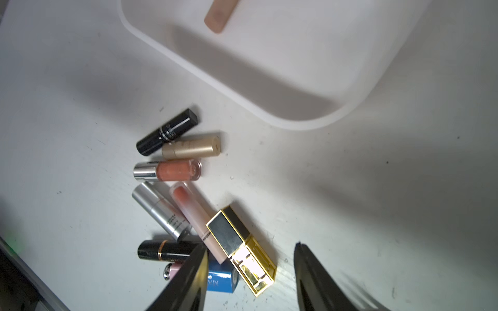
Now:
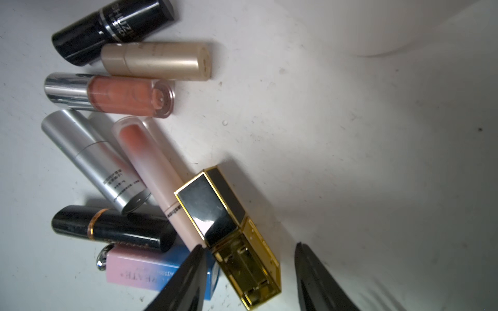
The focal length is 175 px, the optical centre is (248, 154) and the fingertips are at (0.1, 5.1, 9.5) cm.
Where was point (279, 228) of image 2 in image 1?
[272, 242]
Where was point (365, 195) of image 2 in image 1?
[324, 214]
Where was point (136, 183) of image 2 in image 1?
[184, 221]
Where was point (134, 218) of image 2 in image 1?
[183, 244]
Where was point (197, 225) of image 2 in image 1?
[220, 243]
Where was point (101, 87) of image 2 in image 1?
[162, 168]
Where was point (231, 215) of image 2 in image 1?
[239, 235]
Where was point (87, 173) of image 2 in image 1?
[156, 219]
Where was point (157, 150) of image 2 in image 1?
[193, 200]
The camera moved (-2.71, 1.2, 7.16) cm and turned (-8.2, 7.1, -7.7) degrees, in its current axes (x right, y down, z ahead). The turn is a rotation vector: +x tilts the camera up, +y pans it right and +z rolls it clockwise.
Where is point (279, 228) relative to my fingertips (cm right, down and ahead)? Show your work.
Match in image 1: (272, 242)
Lens distortion: small
Without the rotation = (272, 242) rotated by (8.2, -7.1, 7.7) degrees = (240, 213)
Shift in x = 240 - 279 = -39 px
Pixels from centre = 240 - 248 = -8 px
Depth = (focal length · move right - pixels from centre · move ahead) / shift = (175 · (-2.71) - (-8) · 7.16) / (-39) = (-474.25 - (-57.28)) / (-39) = -416.97 / (-39) = 10.7 cm
Right of the camera ≈ 1.9 cm
Down from the camera ≈ 4.2 cm
From the fingertips = (right, down, depth) - fingertips = (1.9, 4.2, 10.7) - (0.1, 5.1, 9.5) = (1.8, -0.9, 1.2) cm
Is that point where the fingertips would close? maybe
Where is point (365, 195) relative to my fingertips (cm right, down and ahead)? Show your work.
Match in image 1: (324, 214)
Lens distortion: small
Without the rotation = (324, 214) rotated by (8.2, -7.1, 7.7) degrees = (291, 193)
Shift in x = 291 - 365 = -74 px
Pixels from centre = 291 - 248 = 43 px
Depth = (focal length · move right - pixels from centre · move ahead) / shift = (175 · (-2.71) - 43 · 7.16) / (-74) = (-474.25 - 307.88) / (-74) = -782.13 / (-74) = 10.6 cm
Right of the camera = (x - centre x) · depth / focal length = (365 - 248) · 10.6 / 175 = 7.1 cm
Down from the camera = (y - centre y) · depth / focal length = (195 - 154) · 10.6 / 175 = 2.5 cm
From the fingertips = (right, down, depth) - fingertips = (7.1, 2.5, 10.6) - (0.1, 5.1, 9.5) = (7.0, -2.6, 1.1) cm
Is that point where the fingertips would close? no
